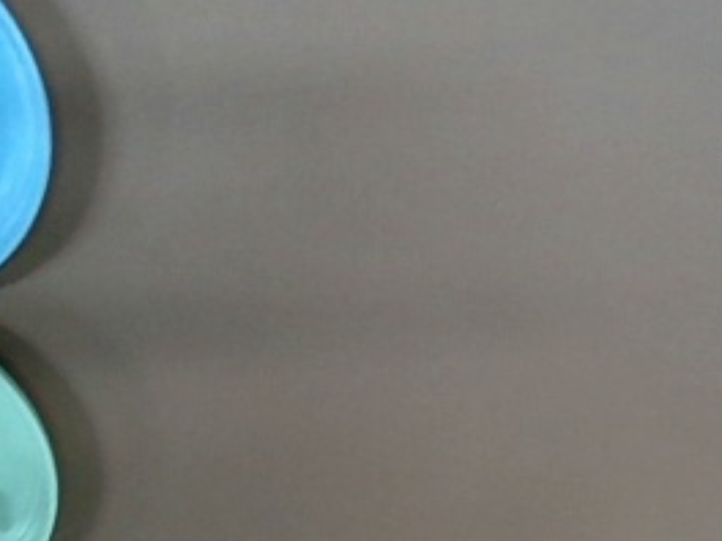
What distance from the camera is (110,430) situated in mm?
623

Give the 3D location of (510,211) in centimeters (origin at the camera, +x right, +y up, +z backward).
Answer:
(7.8, 3.0, -54.5)

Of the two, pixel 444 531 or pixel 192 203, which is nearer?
pixel 192 203

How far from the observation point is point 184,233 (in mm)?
577

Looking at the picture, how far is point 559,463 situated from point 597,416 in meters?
0.04

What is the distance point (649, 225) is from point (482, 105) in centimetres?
10.6

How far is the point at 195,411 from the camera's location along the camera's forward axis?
2.005ft

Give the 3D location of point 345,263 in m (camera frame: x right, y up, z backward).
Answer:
(-0.006, 0.003, -0.569)

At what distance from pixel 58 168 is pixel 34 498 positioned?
0.19 metres

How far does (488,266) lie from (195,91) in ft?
0.56

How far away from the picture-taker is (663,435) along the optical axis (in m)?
0.57

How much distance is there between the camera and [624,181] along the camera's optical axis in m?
0.53

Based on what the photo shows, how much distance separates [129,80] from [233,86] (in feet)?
0.17

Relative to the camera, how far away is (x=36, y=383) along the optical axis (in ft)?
2.04

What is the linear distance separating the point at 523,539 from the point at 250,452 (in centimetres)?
16.5

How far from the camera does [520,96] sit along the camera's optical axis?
525mm

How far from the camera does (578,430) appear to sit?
0.58 meters

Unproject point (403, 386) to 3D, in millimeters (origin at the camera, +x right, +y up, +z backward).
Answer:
(25, -64, -587)

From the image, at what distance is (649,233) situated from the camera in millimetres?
536
